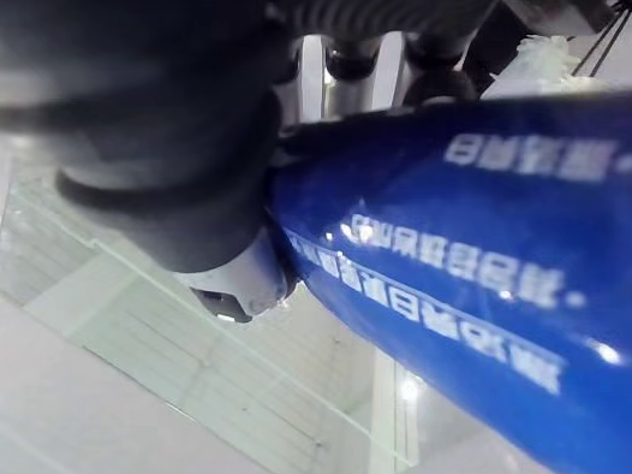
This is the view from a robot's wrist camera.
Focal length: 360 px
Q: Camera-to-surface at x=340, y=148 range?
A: That's 7.5 cm.
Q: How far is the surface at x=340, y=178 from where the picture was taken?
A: Approximately 7.2 cm.
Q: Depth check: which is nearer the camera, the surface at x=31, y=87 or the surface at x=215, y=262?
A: the surface at x=31, y=87
